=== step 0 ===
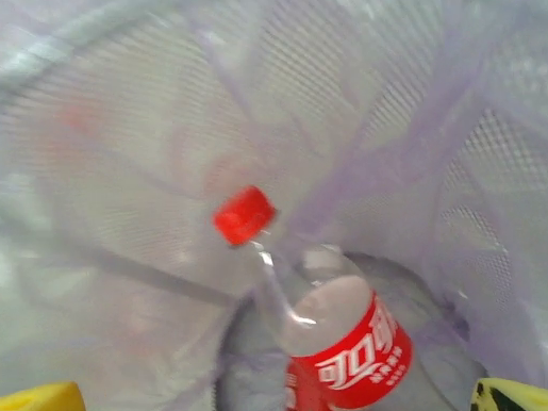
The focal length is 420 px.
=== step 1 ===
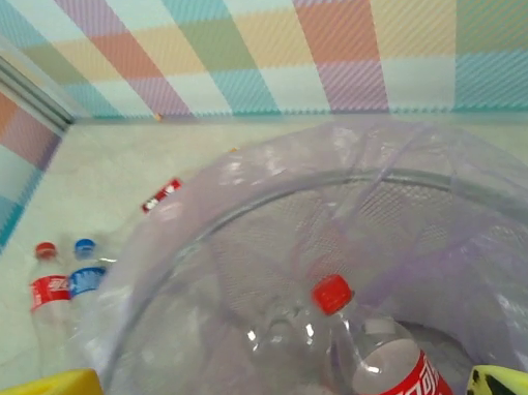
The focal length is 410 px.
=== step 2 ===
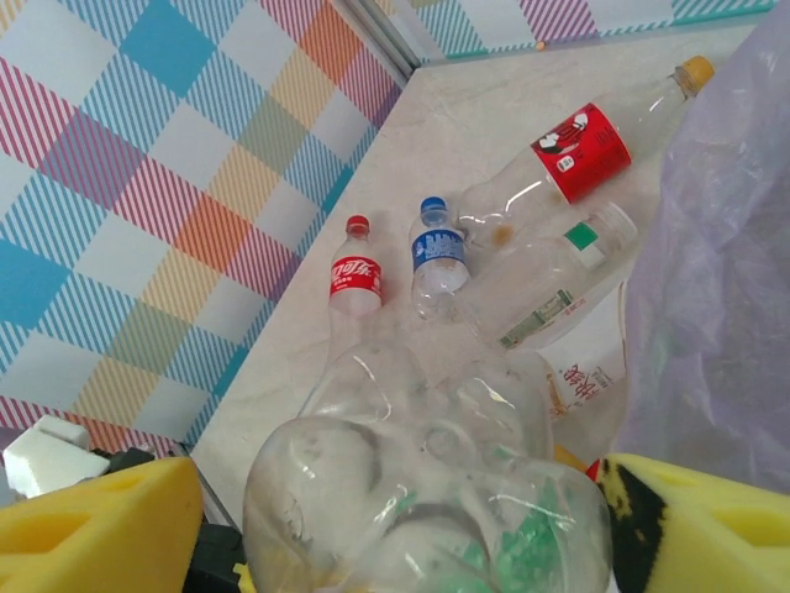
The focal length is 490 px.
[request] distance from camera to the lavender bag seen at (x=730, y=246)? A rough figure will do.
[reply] 4 in.
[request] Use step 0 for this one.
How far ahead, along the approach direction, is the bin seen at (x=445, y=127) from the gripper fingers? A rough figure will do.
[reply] 2 in.
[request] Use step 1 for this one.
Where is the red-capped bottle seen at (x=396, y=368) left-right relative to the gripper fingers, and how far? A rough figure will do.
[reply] Right by 3 in.
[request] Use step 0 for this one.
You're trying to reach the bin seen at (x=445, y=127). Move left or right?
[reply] Right.
